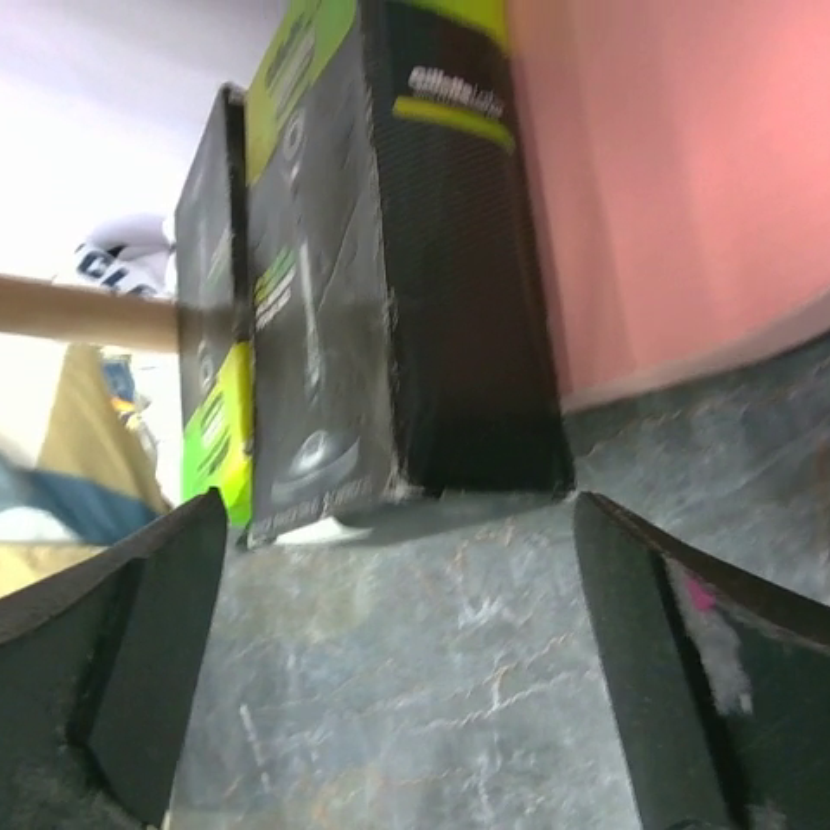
How far ahead of the fingertips, along the approach axis, is the box near [405, 384]?
2.5cm
